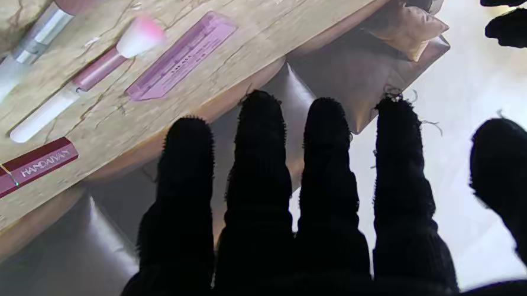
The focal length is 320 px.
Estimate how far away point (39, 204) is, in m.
0.440
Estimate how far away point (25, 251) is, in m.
0.429
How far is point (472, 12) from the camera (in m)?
0.952
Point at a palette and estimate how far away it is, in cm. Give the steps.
Location: (182, 56)
Edge pixels: (135, 100), (226, 17)
Size in pixels = √((226 - 135)² + (100 - 17)²) = 123 px
Actual size ≈ 12.3 cm
Distance = focal length · actual size / size in pixels = 320 · 12.3 / 123 = 32.0 cm
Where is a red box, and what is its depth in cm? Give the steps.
Location: (17, 173)
Edge pixels: (10, 160), (23, 185)
Size in pixels = √((23 - 10)² + (185 - 160)²) = 28 px
Actual size ≈ 2.4 cm
Distance = focal length · actual size / size in pixels = 320 · 2.4 / 28 = 27.4 cm
